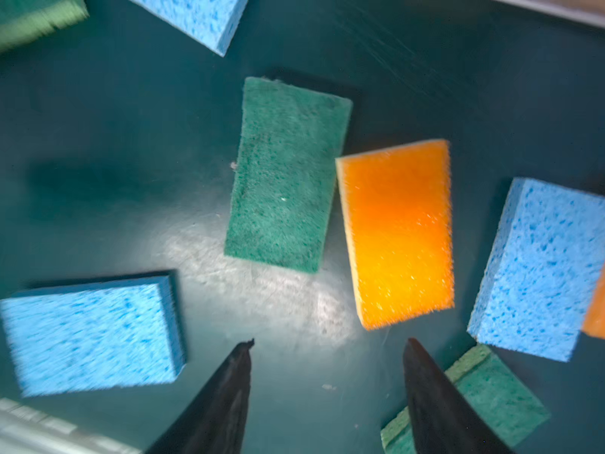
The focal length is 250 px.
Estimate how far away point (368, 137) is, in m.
0.190
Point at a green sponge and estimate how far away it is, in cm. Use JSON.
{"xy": [287, 176], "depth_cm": 17.5}
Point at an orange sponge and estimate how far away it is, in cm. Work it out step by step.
Location: (397, 232)
Opposite edges: (390, 147), (415, 317)
Apparent size = √((415 - 390)² + (317 - 147)²) = 172 px
Physical size ≈ 11.5 cm
Distance = focal length · physical size / apparent size = 250 · 11.5 / 172 = 16.7 cm
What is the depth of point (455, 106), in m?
0.186
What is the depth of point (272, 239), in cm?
18.2
